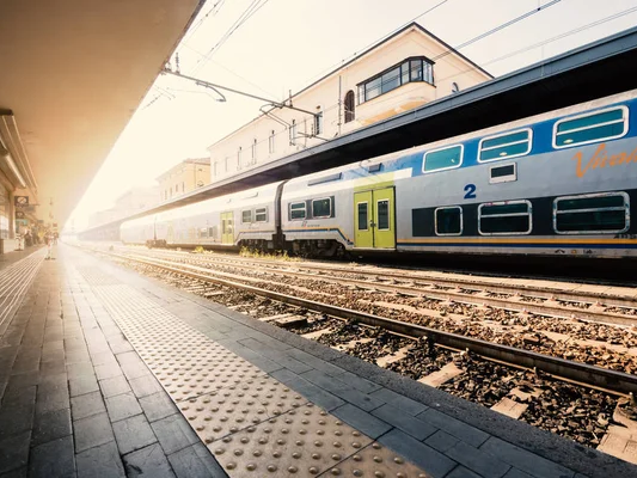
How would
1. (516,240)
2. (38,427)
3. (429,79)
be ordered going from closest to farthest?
1. (38,427)
2. (516,240)
3. (429,79)

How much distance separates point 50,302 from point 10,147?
12716mm

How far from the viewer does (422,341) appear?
4066 mm

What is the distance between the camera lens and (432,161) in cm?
1002

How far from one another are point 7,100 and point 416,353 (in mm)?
12385

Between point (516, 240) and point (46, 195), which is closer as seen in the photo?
point (516, 240)

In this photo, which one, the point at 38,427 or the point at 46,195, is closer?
the point at 38,427

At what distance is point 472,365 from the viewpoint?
3536 millimetres

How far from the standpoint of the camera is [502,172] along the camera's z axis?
858 cm

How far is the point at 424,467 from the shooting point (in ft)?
5.83

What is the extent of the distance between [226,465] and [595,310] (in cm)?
610

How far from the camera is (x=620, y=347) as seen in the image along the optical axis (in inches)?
156

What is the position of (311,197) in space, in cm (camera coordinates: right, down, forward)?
(-31, -174, 1425)

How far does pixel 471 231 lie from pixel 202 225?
18545 mm

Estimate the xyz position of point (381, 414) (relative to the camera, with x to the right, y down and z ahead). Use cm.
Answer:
(43, 119, 232)

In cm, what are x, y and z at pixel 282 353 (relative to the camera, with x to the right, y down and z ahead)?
(-37, 118, 349)

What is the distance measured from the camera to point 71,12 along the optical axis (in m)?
5.30

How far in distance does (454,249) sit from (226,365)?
8.00 meters

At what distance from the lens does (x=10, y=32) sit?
590 centimetres

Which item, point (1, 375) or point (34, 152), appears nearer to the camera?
point (1, 375)

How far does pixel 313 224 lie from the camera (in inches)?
556

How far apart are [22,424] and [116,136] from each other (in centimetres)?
1291

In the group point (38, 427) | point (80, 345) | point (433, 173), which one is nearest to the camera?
point (38, 427)
